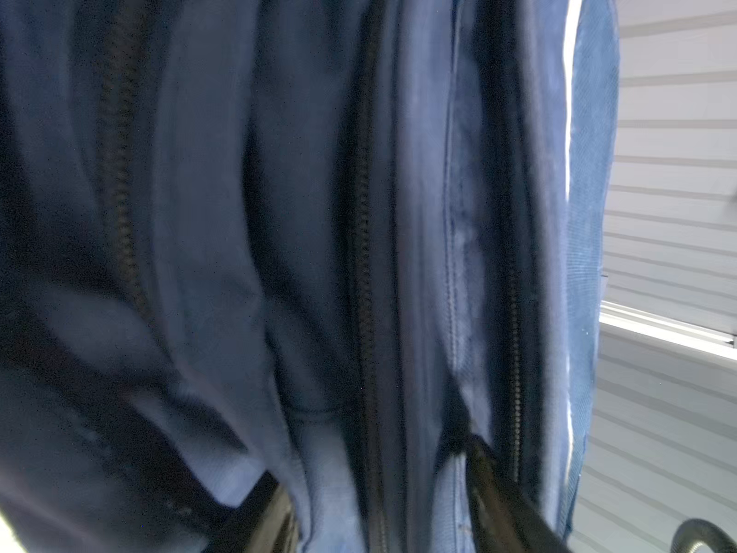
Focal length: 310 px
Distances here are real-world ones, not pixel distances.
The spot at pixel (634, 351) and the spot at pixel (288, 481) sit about 867 millimetres from each other.
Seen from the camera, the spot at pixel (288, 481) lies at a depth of 78 millimetres.
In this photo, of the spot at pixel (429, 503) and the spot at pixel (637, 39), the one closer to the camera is the spot at pixel (429, 503).
